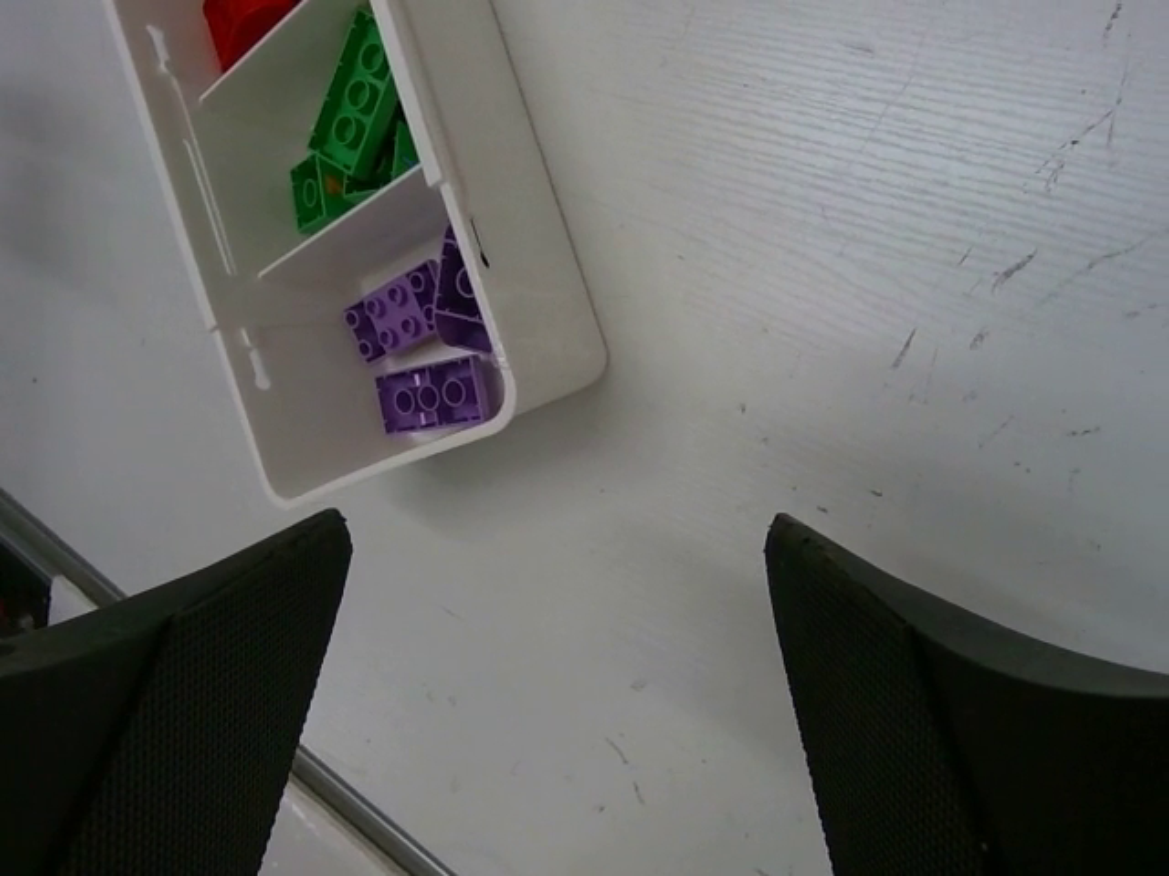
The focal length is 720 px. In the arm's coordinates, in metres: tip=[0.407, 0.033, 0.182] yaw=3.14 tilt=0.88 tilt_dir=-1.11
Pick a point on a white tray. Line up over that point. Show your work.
White tray: at (229, 135)
Where the gripper would land: (762, 443)
Error right in the image: about -0.245 m
Error up in the image: about 0.140 m
Image right, in the arm's axes = (cos(yaw), sin(yaw)) = (cos(3.14), sin(3.14)) = (-1.000, 0.002)
Image up, in the arm's axes = (-sin(yaw), cos(yaw)) = (-0.002, -1.000)
Move = error right * image right + error up * image up = -0.245 * (-1.000, 0.002) + 0.140 * (-0.002, -1.000) = (0.245, -0.140) m
New position = tip + move = (0.407, 0.033) + (0.245, -0.140) = (0.652, -0.107) m
Length of the move = sqrt(0.245^2 + (-0.140)^2) = 0.282 m
Lined up before the move (within 0.02 m)? 0.282 >= 0.02, so no
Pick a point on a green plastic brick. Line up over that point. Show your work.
Green plastic brick: at (358, 108)
Where the gripper would land: (762, 443)
Error right in the image: about -0.166 m
Error up in the image: about 0.142 m
Image right, in the arm's axes = (cos(yaw), sin(yaw)) = (cos(3.14), sin(3.14)) = (-1.000, 0.002)
Image up, in the arm's axes = (-sin(yaw), cos(yaw)) = (-0.002, -1.000)
Move = error right * image right + error up * image up = -0.166 * (-1.000, 0.002) + 0.142 * (-0.002, -1.000) = (0.166, -0.142) m
New position = tip + move = (0.407, 0.033) + (0.166, -0.142) = (0.573, -0.109) m
Length of the move = sqrt(0.166^2 + (-0.142)^2) = 0.218 m
Lined up before the move (within 0.02 m)? 0.218 >= 0.02, so no
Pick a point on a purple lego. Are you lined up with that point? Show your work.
Purple lego: at (435, 396)
Where the gripper would land: (762, 443)
Error right in the image: about -0.155 m
Error up in the image: about 0.015 m
Image right, in the arm's axes = (cos(yaw), sin(yaw)) = (cos(3.14), sin(3.14)) = (-1.000, 0.002)
Image up, in the arm's axes = (-sin(yaw), cos(yaw)) = (-0.002, -1.000)
Move = error right * image right + error up * image up = -0.155 * (-1.000, 0.002) + 0.015 * (-0.002, -1.000) = (0.155, -0.015) m
New position = tip + move = (0.407, 0.033) + (0.155, -0.015) = (0.562, 0.018) m
Length of the move = sqrt(0.155^2 + (-0.015)^2) = 0.156 m
Lined up (within 0.02 m)? 0.156 >= 0.02, so no
